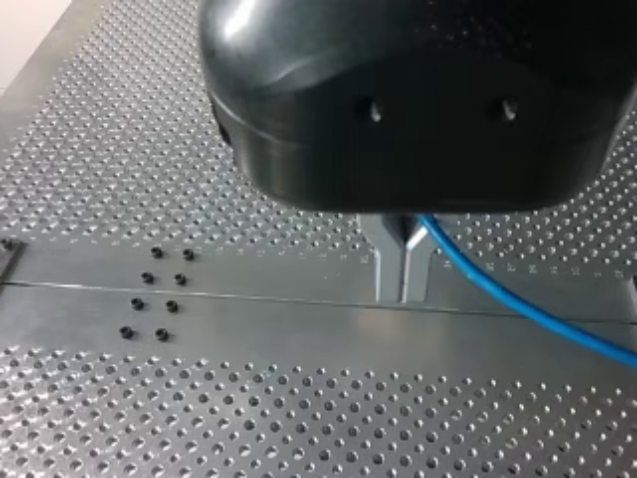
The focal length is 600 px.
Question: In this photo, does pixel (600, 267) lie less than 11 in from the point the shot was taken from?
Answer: No.

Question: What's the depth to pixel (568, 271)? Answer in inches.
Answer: Approximately 21.9 in.

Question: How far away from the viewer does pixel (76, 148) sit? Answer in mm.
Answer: Approximately 695 mm.

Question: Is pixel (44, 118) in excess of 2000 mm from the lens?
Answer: No.

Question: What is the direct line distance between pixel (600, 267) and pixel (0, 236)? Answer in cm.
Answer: Approximately 57.5 cm.

